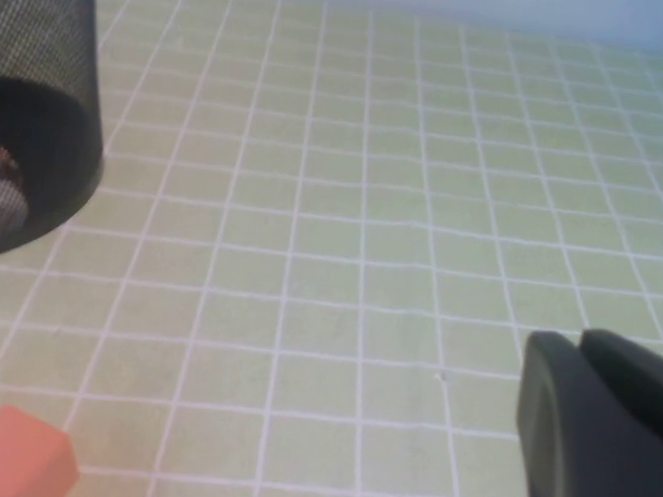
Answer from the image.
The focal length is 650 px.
- Which sits further from the lens, the spot at x=251, y=91 or the spot at x=488, y=454?
= spot at x=251, y=91
- Which sits further from the lens, the spot at x=217, y=79 or the spot at x=325, y=261?
= spot at x=217, y=79
- Which sits further from the lens, the spot at x=312, y=424 or the spot at x=160, y=145?
= spot at x=160, y=145
- Find the depth of the spot at x=405, y=26. I need it in m.
= 0.708
- Report the point-to-point distance between the spot at x=325, y=261 and the spot at x=405, y=26. I need it in m.
= 0.363
